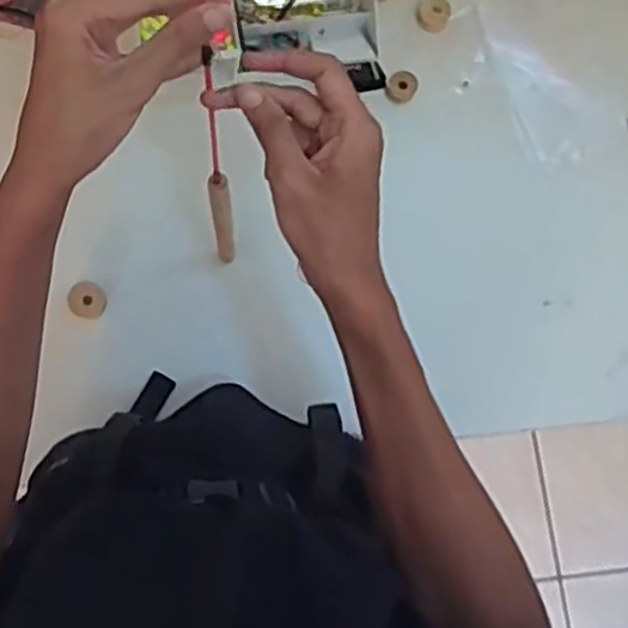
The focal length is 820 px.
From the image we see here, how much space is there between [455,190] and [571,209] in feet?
0.357

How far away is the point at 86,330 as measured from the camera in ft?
2.432

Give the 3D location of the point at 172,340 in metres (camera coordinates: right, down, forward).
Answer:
(-0.133, 0.023, 0.771)

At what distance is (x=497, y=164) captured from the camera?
32.70 inches

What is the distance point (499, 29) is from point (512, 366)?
32.9cm

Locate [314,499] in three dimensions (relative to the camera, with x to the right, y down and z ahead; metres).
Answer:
(-0.003, 0.112, 0.545)

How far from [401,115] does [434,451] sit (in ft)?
1.527

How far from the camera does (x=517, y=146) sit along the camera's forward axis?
82.3 centimetres

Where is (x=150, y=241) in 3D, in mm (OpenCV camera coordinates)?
(-155, -69, 763)

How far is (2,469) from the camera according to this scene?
0.448m

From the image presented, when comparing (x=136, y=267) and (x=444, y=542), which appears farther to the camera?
(x=136, y=267)

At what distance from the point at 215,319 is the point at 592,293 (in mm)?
352

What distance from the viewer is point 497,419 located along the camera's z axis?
0.824m

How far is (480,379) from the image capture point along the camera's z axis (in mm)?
836

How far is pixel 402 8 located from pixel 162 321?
0.394 m

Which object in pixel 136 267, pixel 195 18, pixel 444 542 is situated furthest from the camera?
pixel 136 267

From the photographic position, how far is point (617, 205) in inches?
32.12

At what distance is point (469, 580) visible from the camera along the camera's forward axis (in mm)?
472

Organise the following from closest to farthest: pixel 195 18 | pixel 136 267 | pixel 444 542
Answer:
pixel 195 18 < pixel 444 542 < pixel 136 267

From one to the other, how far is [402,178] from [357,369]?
1.409ft

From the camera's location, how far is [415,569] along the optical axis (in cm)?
47.8
